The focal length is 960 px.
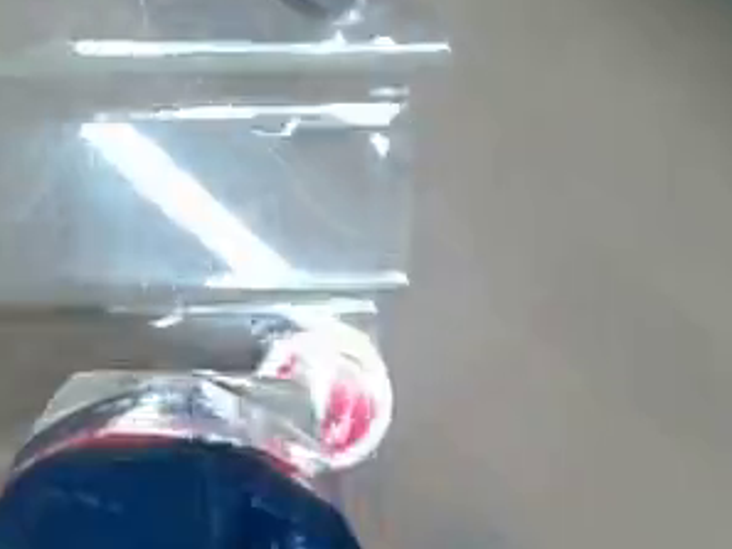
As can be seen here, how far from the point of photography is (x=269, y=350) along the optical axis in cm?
37.7

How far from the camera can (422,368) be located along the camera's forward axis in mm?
499

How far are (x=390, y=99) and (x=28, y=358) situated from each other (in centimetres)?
22.1

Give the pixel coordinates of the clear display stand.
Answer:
(60, 195)

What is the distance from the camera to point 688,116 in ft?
1.712

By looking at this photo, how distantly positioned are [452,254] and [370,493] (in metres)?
0.130

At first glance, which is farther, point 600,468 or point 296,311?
point 600,468

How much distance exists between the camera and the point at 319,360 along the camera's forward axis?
37.6 centimetres

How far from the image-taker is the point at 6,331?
18.04 inches

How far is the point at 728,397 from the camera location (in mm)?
529

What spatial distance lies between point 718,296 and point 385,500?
0.202 meters

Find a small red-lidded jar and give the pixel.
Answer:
[329, 397]

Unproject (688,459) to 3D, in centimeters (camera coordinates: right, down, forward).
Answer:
(16.9, 9.9, 52.6)

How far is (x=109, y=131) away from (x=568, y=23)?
0.765 feet

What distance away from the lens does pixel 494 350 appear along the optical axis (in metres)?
0.506

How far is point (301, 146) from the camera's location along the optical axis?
480 millimetres

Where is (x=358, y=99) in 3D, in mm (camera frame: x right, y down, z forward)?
(-5, -84, 484)

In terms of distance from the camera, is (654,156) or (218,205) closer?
(218,205)

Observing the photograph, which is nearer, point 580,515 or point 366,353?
point 366,353
